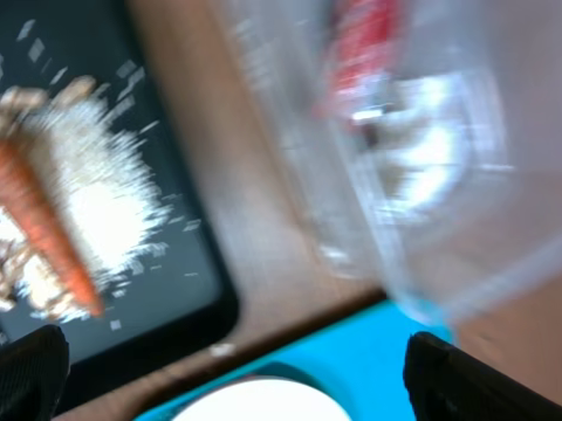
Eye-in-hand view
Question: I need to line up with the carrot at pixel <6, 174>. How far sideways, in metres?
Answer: 0.130 metres left.

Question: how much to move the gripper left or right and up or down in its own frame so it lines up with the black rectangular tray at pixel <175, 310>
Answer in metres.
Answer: 0.047 metres left, 0.121 metres down.

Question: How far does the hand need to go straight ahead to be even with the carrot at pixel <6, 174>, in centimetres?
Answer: 12.9 centimetres.

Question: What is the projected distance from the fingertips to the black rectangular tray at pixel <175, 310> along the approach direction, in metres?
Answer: 0.154 metres.

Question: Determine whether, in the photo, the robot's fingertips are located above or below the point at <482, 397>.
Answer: Above.

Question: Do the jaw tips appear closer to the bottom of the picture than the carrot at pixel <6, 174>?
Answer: Yes.

